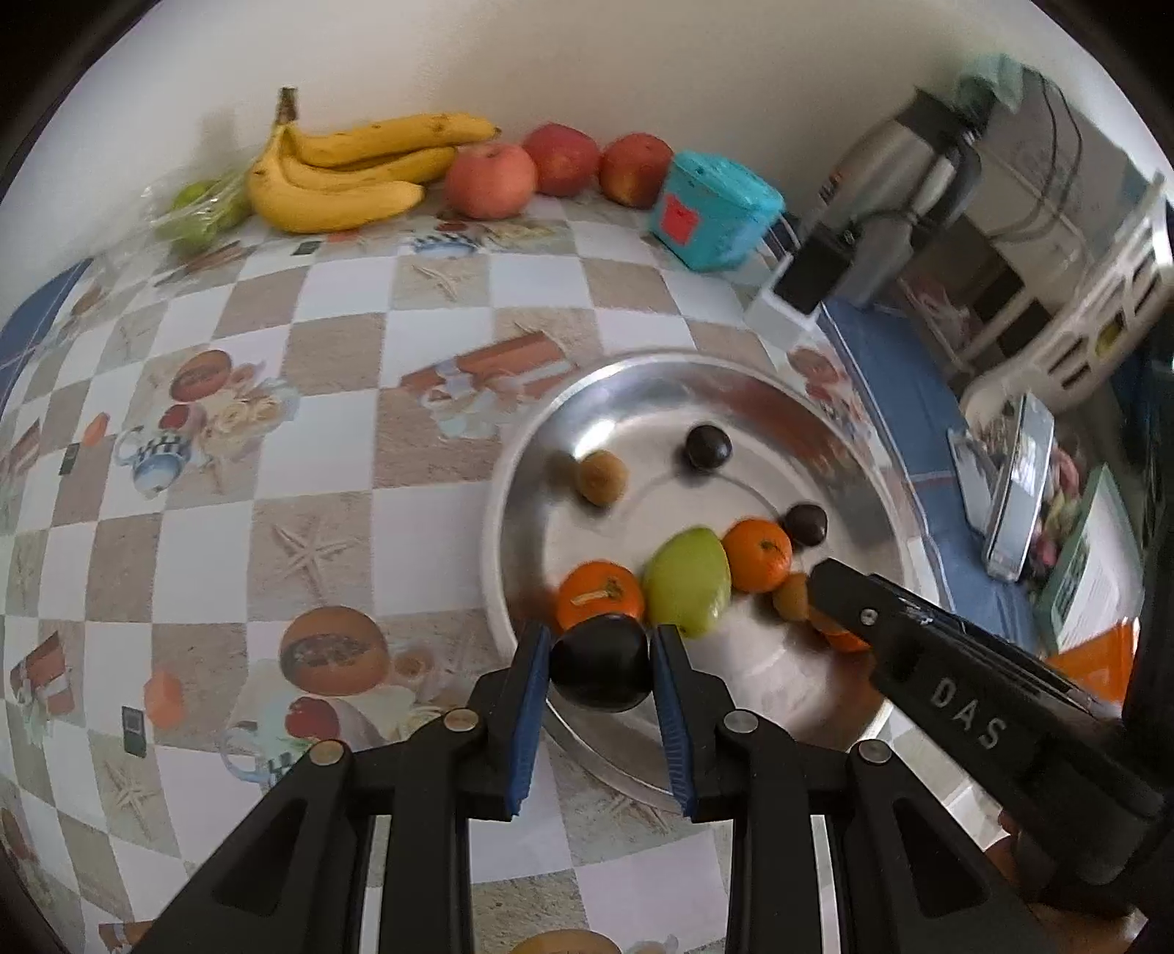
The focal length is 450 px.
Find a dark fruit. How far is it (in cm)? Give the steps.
Location: (706, 445)
Endpoints: (690, 430), (723, 464)
Apparent size = sqrt((723 - 690)**2 + (464 - 430)**2) = 47 px
True size ~ 2.5 cm
Distance = focal length * true size / apparent size = 450 * 2.5 / 47 = 23.9 cm
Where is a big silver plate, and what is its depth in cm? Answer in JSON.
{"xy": [637, 405], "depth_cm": 24.0}
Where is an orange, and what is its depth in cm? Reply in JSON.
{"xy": [756, 544], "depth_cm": 20.3}
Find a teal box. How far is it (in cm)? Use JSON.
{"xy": [715, 210], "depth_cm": 27.6}
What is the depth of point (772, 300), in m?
0.297
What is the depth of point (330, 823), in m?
0.046
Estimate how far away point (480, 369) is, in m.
0.240
